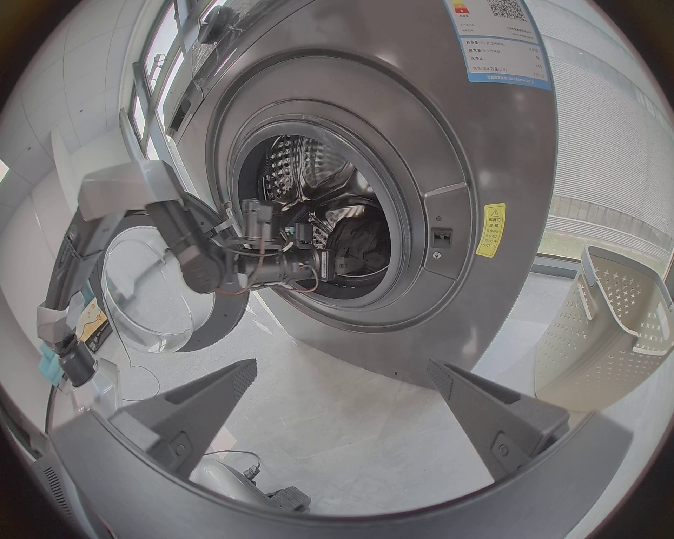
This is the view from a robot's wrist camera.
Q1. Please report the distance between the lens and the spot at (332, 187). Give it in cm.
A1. 50.9 cm

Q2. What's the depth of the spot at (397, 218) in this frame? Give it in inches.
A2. 7.0 in

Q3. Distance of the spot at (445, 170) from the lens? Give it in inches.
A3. 5.0 in

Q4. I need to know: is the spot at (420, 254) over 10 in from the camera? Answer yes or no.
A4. no

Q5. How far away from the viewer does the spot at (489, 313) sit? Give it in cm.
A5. 18.1 cm

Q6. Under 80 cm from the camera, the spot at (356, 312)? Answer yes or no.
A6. yes

